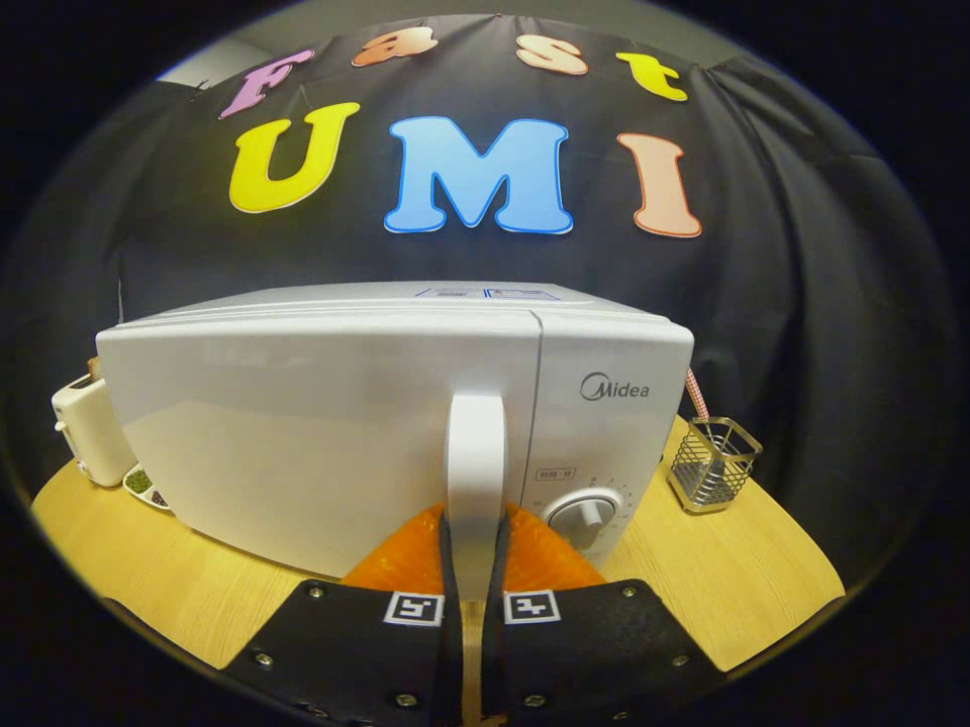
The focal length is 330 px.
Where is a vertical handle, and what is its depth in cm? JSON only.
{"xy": [474, 427], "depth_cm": 11.0}
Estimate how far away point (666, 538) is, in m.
0.252
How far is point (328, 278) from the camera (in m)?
0.551
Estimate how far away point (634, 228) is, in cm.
51.0
